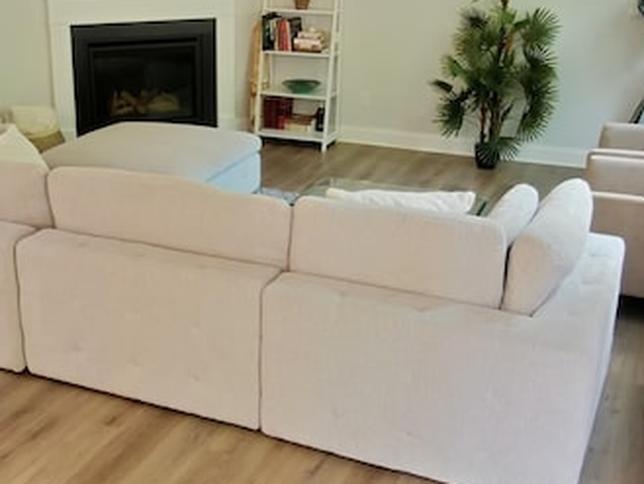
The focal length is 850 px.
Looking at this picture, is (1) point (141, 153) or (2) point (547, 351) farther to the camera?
(1) point (141, 153)

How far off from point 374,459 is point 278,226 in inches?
33.0

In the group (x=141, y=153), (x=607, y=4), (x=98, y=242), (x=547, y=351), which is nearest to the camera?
(x=547, y=351)

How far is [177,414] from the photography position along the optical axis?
10.4ft

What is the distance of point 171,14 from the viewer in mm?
6511

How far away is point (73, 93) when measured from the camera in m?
6.36

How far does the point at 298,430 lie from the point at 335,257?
61 cm

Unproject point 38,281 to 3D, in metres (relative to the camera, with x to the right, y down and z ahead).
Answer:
(-1.07, 0.15, 3.13)

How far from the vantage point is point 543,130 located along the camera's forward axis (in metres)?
6.44

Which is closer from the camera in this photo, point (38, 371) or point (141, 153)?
point (38, 371)

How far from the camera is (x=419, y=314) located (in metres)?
2.69

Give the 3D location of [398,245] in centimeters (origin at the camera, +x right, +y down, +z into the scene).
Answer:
(24, 1, 278)

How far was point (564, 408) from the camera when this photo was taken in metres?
2.59

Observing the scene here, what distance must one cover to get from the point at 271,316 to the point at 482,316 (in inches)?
26.6

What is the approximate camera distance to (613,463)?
3028 mm

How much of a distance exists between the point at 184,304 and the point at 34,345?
29.5 inches

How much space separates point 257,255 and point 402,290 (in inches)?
20.4

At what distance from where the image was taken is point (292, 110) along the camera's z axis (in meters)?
7.03

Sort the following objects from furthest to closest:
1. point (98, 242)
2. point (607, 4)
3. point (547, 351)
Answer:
point (607, 4)
point (98, 242)
point (547, 351)

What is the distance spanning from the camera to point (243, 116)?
7130 millimetres

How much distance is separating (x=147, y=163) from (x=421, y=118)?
2.98 m

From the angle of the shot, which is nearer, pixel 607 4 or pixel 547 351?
pixel 547 351

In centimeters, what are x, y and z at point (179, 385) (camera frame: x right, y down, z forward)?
(-52, 52, 308)
